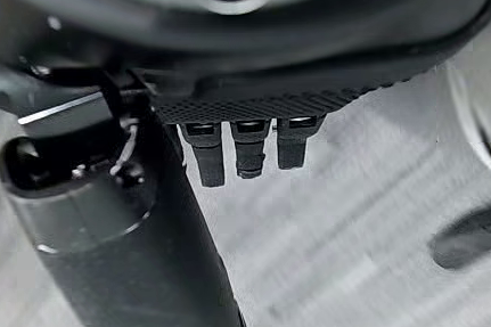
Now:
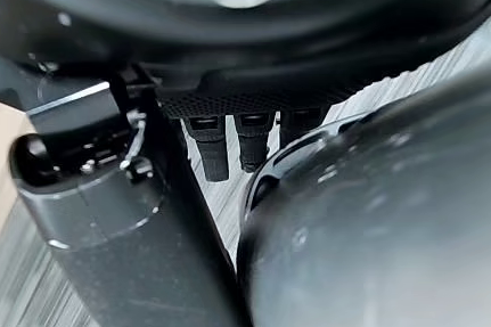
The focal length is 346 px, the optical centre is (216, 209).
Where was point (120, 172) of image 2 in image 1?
moved
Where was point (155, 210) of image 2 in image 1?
moved
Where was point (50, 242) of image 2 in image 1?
on the gripper
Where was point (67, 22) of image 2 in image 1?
on the gripper
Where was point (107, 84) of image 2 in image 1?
moved
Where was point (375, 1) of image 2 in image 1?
on the gripper
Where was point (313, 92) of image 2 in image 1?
on the gripper
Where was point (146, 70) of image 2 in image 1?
on the gripper
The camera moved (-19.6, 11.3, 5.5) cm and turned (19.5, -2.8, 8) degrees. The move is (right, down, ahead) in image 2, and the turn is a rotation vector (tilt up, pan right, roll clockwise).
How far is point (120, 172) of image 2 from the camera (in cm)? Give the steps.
Match in image 1: it moved, so can't triangulate
Depth: about 5.5 cm
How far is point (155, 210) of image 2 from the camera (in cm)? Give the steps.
Match in image 1: it moved, so can't triangulate
Depth: about 6.0 cm
